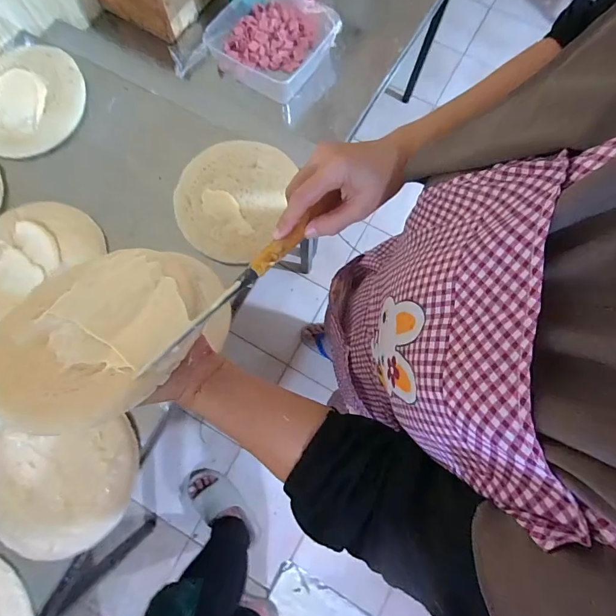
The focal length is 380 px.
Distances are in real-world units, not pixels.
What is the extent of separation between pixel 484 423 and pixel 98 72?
0.787m

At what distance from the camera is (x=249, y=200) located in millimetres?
569

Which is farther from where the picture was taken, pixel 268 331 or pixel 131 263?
pixel 268 331

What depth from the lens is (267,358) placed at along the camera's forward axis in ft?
4.316

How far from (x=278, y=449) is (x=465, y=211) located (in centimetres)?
23.7

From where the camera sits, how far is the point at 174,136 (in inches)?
23.83

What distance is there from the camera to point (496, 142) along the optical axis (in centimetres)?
22.3

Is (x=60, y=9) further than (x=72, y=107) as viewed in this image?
Yes

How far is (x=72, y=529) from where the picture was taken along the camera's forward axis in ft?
1.573

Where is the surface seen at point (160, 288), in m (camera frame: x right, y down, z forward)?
(-0.143, -0.019, 0.367)

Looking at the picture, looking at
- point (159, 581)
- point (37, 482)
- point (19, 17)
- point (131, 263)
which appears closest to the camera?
point (131, 263)

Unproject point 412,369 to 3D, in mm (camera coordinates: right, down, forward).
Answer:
(60, 35, 223)

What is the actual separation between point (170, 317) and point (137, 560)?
120.1cm

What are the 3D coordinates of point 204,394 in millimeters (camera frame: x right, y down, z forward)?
(-92, 76, 340)

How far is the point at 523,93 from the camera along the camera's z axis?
0.749 ft

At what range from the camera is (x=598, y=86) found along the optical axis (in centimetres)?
17.8

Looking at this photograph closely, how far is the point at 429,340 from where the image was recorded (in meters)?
0.212

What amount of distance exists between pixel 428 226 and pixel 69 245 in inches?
21.47

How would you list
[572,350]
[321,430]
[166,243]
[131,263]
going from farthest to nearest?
[166,243] → [131,263] → [321,430] → [572,350]

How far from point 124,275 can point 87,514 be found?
33.2 cm

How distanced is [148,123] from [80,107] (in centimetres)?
12.0

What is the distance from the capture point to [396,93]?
4.930 feet

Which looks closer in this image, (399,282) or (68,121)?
(399,282)
